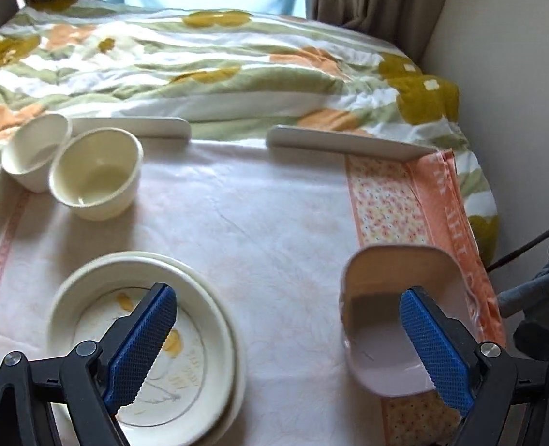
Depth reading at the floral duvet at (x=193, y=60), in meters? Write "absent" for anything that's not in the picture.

about 0.813 metres

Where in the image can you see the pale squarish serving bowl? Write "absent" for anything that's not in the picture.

(x=391, y=297)

